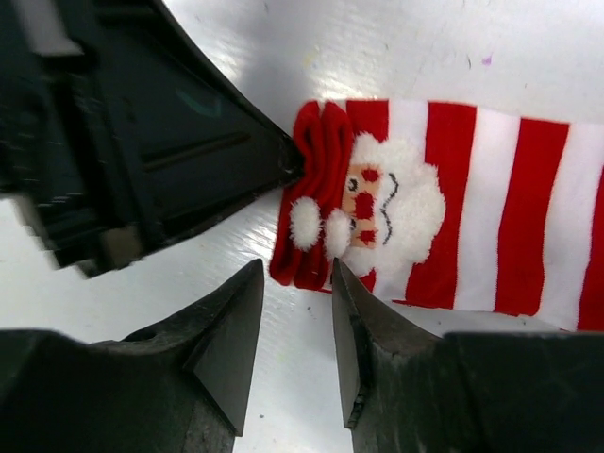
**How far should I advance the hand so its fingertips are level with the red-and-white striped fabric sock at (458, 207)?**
2.3 cm.

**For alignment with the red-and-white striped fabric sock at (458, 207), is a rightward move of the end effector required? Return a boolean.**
True

